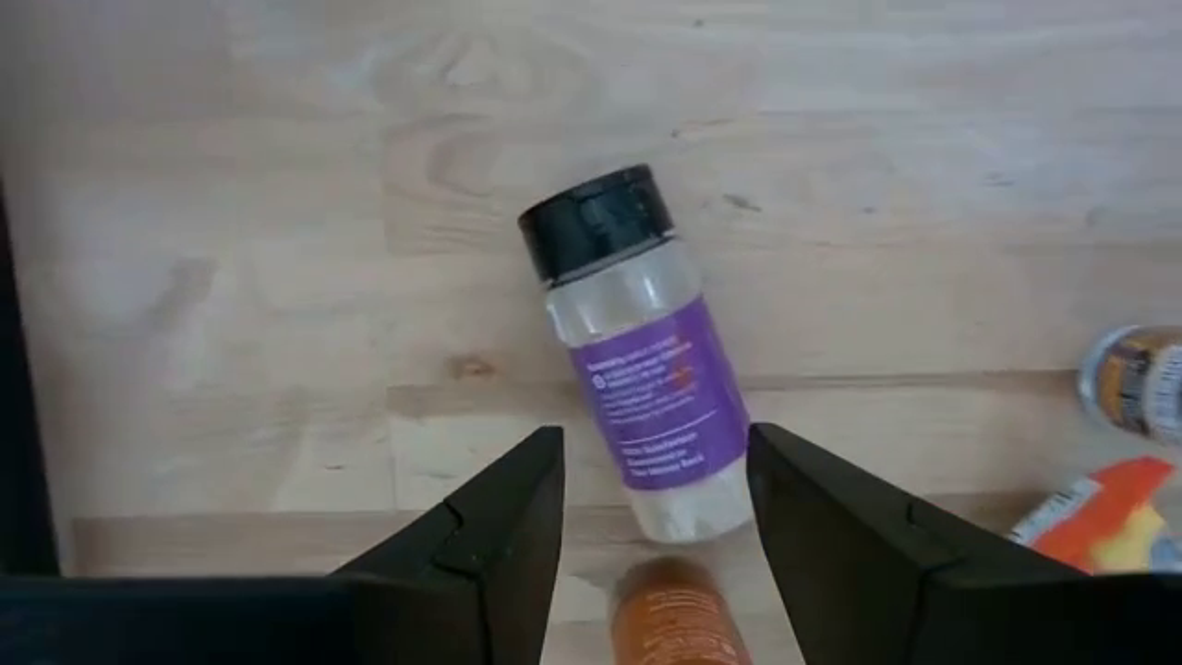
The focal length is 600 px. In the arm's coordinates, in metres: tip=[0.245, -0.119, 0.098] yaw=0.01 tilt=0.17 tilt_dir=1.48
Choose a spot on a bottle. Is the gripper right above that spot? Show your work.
Bottle: at (634, 326)
Going straight down, the gripper lands at: (628, 363)
Offset right in the image ~ 0.002 m
Offset up in the image ~ 0.011 m
Image right, in the arm's axes = (cos(yaw), sin(yaw)) = (cos(0.01), sin(0.01)) = (1.000, 0.010)
Image up, in the arm's axes = (-sin(yaw), cos(yaw)) = (-0.010, 1.000)
Move = offset right * image right + offset up * image up = 0.002 * (1.000, 0.010) + 0.011 * (-0.010, 1.000) = (0.002, 0.011) m
New position = tip + move = (0.245, -0.119) + (0.002, 0.011) = (0.247, -0.108) m
Length of the move = sqrt(0.002**2 + 0.011**2) = 0.011 m
Lined up (within 0.02 m)? 0.011 < 0.02, so yes
